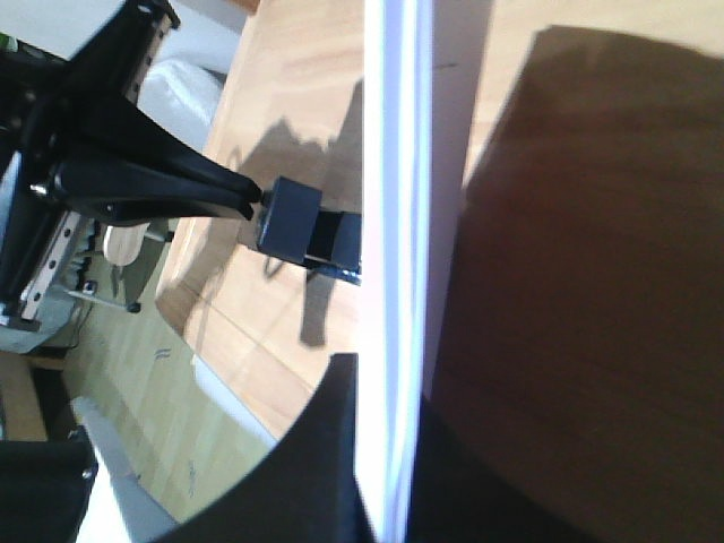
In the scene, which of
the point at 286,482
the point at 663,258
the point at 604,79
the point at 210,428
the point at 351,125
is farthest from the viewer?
the point at 210,428

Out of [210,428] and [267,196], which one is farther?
[210,428]

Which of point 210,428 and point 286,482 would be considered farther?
point 210,428

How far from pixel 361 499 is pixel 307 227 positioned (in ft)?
0.51

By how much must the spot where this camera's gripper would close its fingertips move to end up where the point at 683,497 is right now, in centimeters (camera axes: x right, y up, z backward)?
(9.2, -4.2, -4.4)

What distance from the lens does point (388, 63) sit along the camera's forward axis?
82 mm

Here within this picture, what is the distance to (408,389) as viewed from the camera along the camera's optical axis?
0.236 ft

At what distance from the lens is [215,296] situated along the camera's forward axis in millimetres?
439

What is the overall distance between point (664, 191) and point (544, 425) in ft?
0.30

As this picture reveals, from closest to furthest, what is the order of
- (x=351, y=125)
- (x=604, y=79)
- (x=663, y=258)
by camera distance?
1. (x=663, y=258)
2. (x=604, y=79)
3. (x=351, y=125)

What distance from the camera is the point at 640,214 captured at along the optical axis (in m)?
0.20

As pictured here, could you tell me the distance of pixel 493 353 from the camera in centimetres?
22.8

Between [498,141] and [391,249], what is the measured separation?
19.1cm

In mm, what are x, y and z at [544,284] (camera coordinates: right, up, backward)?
(69, -12, -219)

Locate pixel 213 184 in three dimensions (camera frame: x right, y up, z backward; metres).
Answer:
(-0.064, 0.028, -0.232)

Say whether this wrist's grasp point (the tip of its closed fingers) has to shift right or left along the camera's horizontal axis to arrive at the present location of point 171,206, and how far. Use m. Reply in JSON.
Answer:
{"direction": "left", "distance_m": 0.086}

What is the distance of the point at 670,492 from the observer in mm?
168

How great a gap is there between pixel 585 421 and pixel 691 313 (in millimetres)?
50

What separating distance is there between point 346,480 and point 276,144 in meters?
0.38

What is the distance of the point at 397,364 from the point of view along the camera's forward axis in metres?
0.07

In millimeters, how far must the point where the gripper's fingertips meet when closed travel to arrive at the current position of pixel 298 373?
213

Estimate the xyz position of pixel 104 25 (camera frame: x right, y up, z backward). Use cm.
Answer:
(-11.4, 9.9, -24.4)

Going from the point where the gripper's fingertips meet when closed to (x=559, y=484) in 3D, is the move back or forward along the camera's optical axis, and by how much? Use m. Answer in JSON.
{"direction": "forward", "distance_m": 0.074}

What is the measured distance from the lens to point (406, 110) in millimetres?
82

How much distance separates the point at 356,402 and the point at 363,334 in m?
0.02

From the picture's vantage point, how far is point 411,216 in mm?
82

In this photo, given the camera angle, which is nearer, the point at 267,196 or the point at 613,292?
the point at 613,292
